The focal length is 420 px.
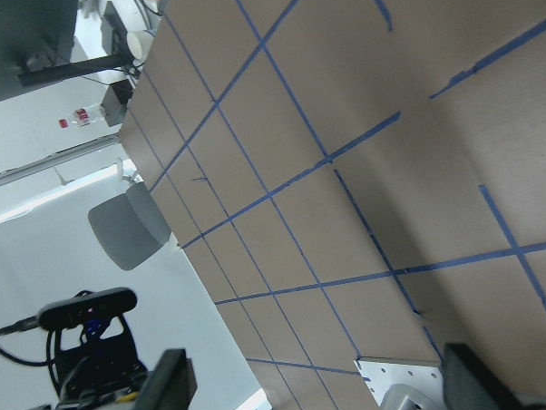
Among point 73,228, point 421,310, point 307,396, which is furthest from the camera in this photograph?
point 73,228

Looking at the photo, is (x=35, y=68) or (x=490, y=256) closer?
(x=490, y=256)

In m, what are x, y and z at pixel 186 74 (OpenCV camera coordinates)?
(-0.207, -0.312, 1.014)

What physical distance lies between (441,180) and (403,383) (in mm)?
488

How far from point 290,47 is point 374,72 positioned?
6.81 inches

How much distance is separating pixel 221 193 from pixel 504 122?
2.517 feet

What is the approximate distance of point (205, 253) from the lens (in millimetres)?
1426

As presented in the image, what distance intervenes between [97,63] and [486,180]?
1201 millimetres

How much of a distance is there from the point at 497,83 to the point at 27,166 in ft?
4.605

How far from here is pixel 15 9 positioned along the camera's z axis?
1035mm

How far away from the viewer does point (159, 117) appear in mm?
1234

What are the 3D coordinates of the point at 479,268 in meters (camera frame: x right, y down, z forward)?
(0.306, 0.094, 0.620)

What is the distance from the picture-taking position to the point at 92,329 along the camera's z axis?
0.389m

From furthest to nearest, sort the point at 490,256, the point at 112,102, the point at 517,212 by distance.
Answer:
1. the point at 112,102
2. the point at 490,256
3. the point at 517,212

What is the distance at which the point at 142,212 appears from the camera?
2408 mm

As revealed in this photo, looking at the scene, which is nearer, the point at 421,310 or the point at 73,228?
the point at 421,310

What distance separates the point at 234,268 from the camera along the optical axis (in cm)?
129.6

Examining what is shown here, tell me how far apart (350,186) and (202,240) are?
752mm

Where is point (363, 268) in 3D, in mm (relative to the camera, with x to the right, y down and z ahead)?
(177, 126, 826)

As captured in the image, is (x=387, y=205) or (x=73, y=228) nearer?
(x=387, y=205)

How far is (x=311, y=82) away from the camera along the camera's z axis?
2.346 ft

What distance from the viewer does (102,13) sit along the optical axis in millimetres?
1338

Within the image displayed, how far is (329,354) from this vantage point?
1.074 metres
